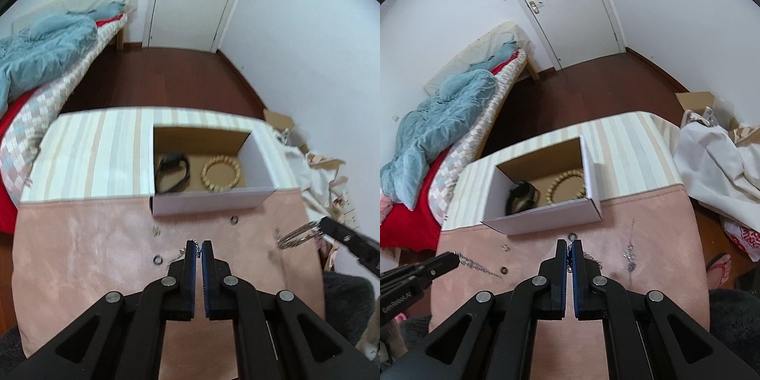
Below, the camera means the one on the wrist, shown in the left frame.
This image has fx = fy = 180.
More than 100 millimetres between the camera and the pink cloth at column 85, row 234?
Yes.

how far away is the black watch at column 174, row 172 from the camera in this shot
Approximately 303 millimetres.

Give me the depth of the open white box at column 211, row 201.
Approximately 244 millimetres.

